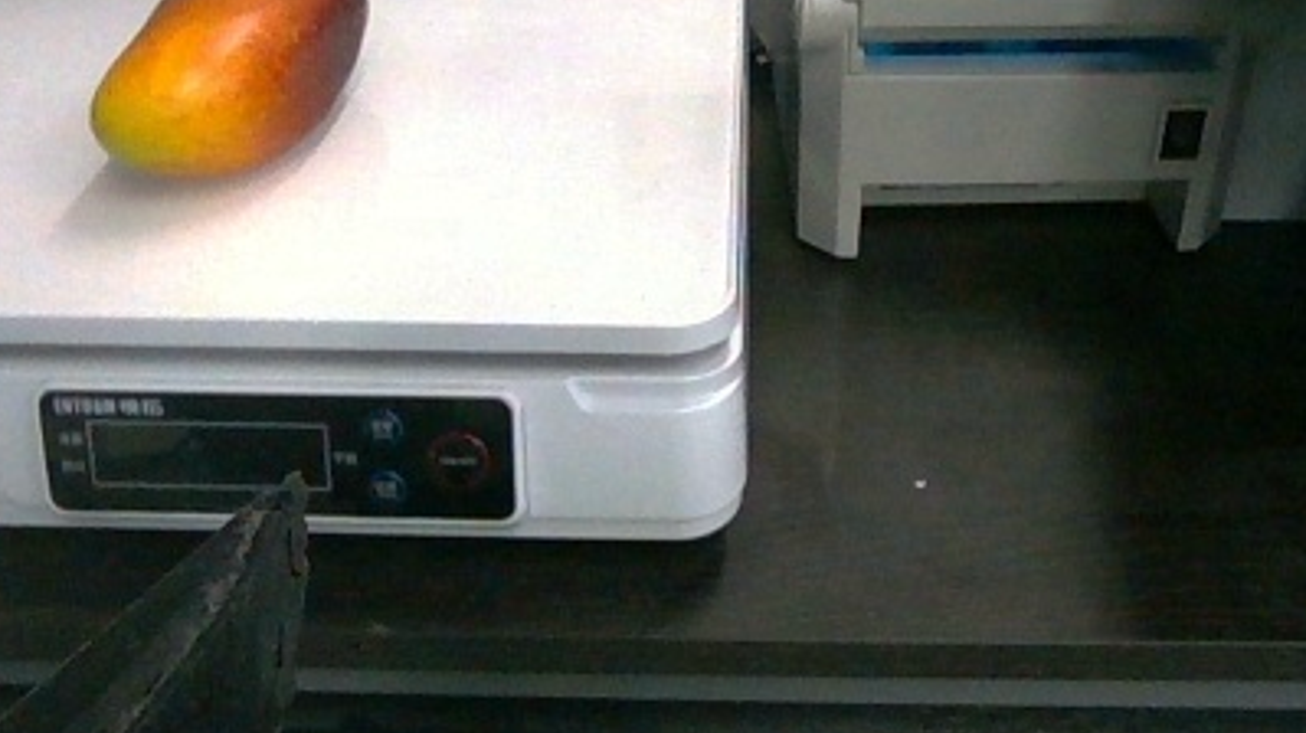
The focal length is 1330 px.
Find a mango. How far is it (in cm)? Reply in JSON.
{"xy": [230, 57], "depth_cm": 39.2}
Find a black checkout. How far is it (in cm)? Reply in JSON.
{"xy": [1013, 433], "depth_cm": 44.7}
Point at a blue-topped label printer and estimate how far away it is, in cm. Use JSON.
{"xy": [1013, 4], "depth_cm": 48.5}
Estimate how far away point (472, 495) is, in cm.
36.1
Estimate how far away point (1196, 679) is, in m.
0.371
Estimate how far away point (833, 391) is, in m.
0.468
